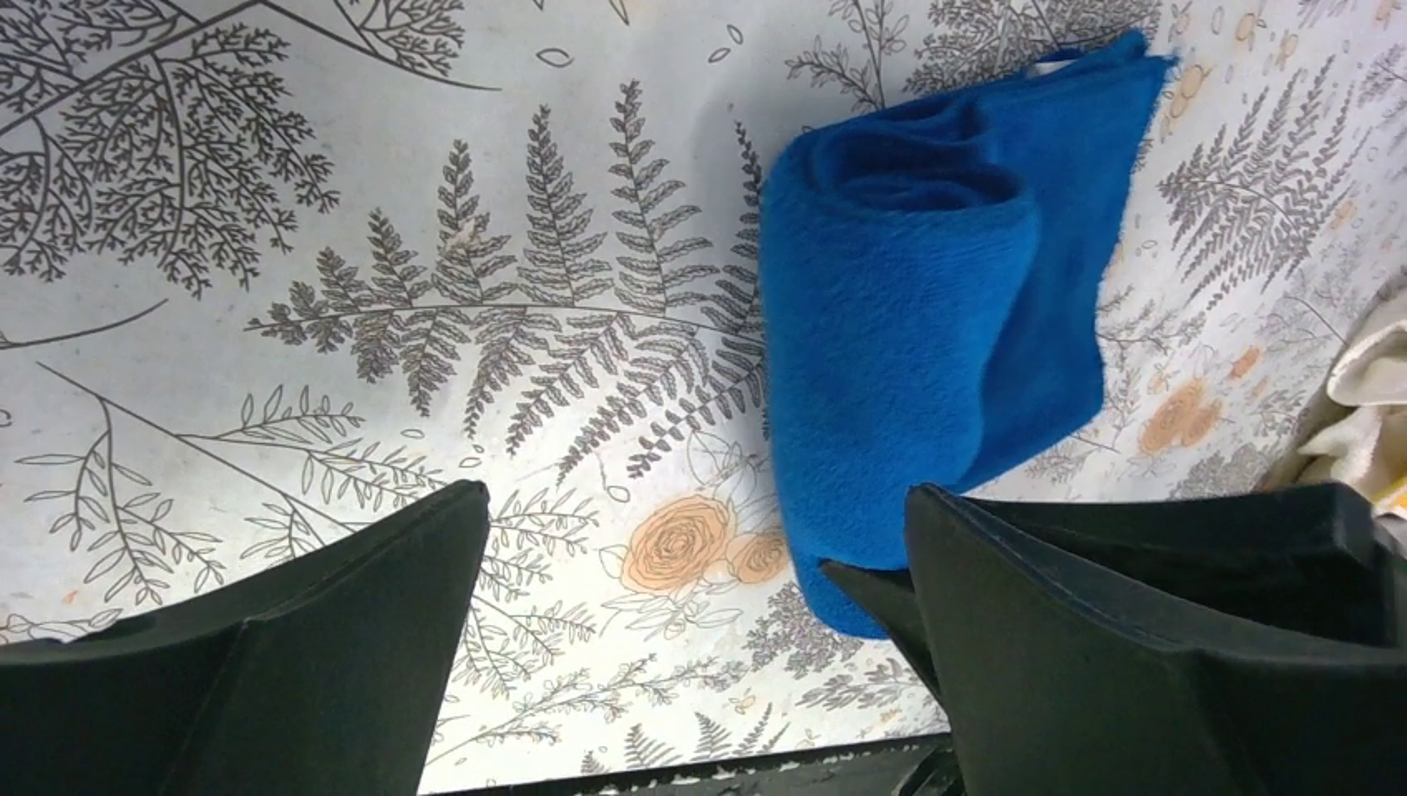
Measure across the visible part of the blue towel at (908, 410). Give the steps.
True span: about 17.1 cm
Opposite edges: (861, 638), (977, 84)
Span in pixels = sqrt((977 - 861)^2 + (638 - 84)^2) = 566 px
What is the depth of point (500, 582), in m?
0.20
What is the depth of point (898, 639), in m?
0.21
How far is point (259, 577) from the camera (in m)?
0.09
